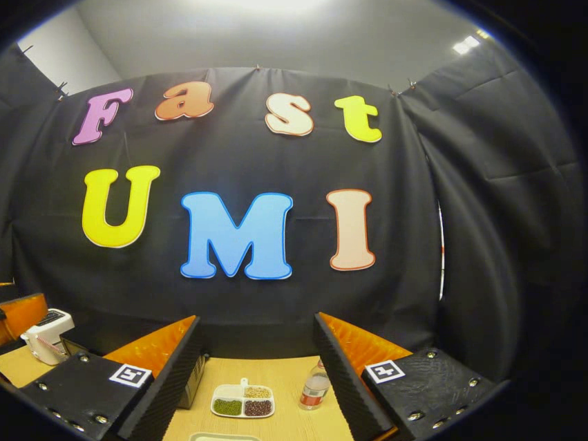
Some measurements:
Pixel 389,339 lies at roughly seventy centimetres from the camera.
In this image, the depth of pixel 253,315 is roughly sixty-three centimetres.
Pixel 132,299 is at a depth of fifty-four centimetres.
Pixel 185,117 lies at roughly sixty-seven centimetres from the camera.
